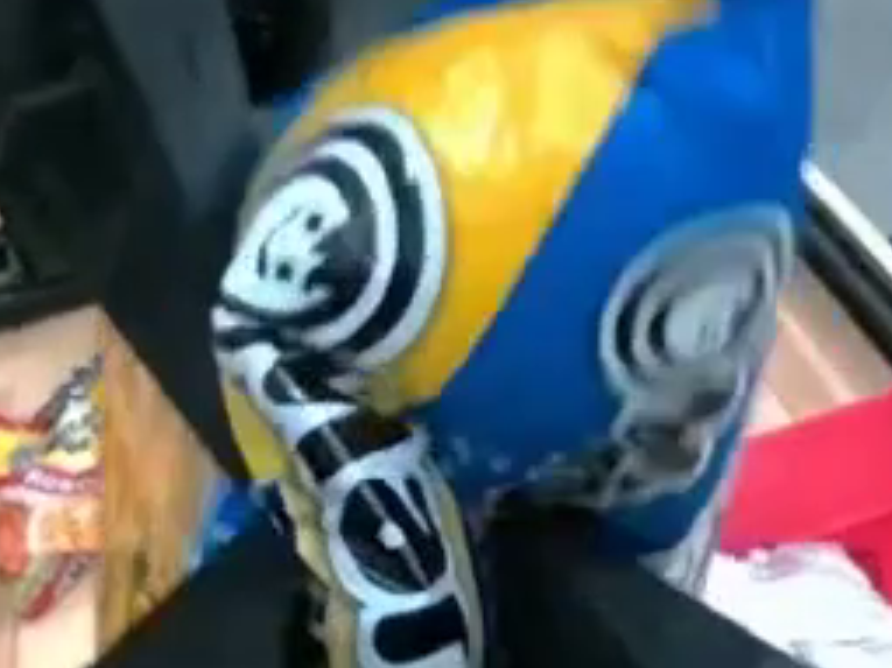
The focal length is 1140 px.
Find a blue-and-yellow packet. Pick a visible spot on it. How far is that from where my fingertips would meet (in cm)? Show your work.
Where the fingertips would meet: pixel (433, 574), depth ~ 10.9 cm
Blue-and-yellow packet: pixel (526, 194), depth ~ 7.9 cm
Forward = object depth - fingertip depth = 7.9 - 10.9 = -3.0 cm
Right of the fingertips ~ 0.4 cm
Down from the fingertips ~ -3.2 cm
Straight-line distance = sqrt(forward**2 + right**2 + down**2) = sqrt((-3.0)**2 + 0.4**2 + (-3.2)**2) = 4.4 cm
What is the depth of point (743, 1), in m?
0.082
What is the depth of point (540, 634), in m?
0.091
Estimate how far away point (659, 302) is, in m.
0.082
